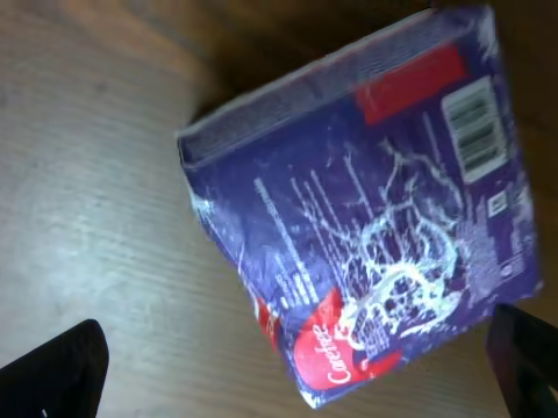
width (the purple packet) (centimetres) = 11.1
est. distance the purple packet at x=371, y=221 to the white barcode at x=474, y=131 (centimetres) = 4.7
